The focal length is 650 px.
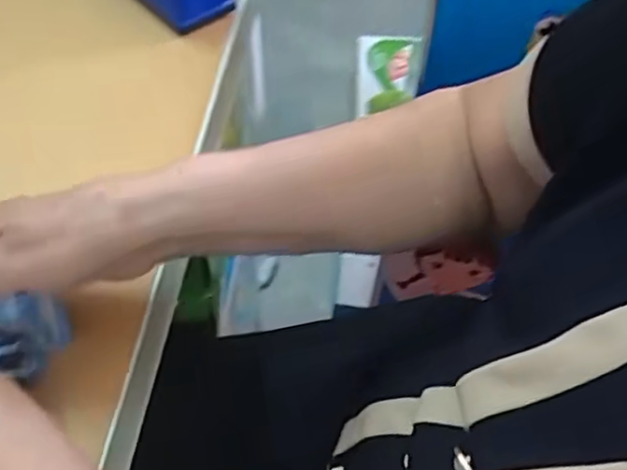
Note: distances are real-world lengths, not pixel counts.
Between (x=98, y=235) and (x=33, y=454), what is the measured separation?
0.109m

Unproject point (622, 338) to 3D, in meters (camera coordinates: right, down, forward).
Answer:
(0.111, 0.040, 0.252)

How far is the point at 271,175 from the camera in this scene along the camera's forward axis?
35.0cm

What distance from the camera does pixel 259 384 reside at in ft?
1.730

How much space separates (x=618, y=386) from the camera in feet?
0.804

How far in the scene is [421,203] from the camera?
1.301 feet

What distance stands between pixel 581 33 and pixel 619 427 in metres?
0.186

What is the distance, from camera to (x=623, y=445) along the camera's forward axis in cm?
22.9

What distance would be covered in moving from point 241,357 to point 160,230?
0.862 ft

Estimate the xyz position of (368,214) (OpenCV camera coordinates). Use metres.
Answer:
(0.029, -0.010, 0.386)

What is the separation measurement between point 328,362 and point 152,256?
0.239 m

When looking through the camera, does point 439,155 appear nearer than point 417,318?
Yes

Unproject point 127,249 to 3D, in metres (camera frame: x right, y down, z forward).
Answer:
(-0.092, 0.008, 0.308)

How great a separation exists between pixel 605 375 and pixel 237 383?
0.331m

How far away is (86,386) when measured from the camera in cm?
36.2

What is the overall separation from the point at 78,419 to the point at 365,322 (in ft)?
0.890

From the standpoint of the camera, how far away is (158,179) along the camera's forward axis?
318 millimetres

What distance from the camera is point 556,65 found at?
1.104ft

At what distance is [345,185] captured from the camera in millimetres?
377
